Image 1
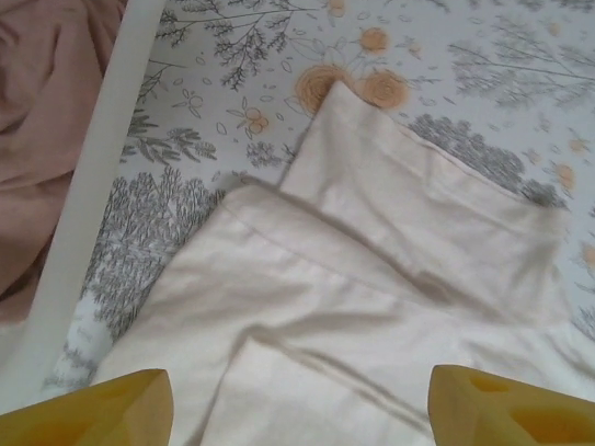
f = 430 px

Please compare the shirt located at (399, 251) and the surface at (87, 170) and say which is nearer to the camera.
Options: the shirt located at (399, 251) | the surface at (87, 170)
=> the surface at (87, 170)
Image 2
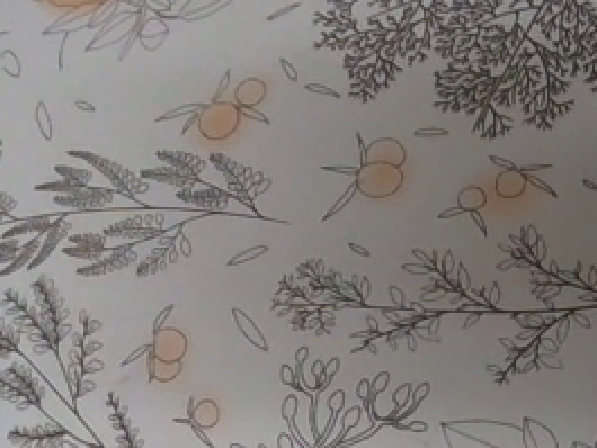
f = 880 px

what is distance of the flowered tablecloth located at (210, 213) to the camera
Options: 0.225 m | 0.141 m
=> 0.225 m
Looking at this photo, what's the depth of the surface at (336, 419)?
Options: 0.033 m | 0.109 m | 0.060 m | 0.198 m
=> 0.198 m
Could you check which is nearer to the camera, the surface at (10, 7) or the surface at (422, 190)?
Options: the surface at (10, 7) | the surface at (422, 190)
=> the surface at (422, 190)
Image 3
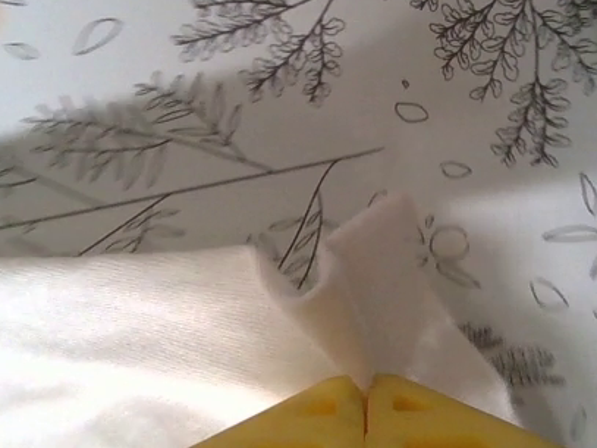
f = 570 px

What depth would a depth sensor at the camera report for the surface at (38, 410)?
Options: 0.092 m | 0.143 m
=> 0.143 m
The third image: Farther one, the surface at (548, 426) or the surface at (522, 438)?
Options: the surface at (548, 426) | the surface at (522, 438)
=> the surface at (548, 426)
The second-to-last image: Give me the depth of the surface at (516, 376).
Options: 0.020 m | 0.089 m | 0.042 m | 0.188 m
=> 0.188 m
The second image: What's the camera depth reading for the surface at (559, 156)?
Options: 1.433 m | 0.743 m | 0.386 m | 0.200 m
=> 0.200 m
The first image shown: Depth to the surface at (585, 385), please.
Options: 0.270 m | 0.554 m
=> 0.270 m
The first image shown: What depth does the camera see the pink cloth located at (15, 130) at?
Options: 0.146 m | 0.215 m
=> 0.215 m
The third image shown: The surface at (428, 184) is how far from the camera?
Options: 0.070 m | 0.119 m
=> 0.119 m
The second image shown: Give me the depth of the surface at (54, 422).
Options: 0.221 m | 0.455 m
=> 0.221 m
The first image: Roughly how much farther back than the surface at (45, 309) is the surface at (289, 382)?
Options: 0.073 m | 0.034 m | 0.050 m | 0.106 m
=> 0.106 m
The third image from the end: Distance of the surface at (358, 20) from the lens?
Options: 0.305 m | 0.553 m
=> 0.305 m
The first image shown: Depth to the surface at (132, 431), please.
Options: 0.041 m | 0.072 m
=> 0.072 m
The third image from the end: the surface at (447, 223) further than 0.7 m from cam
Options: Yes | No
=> No
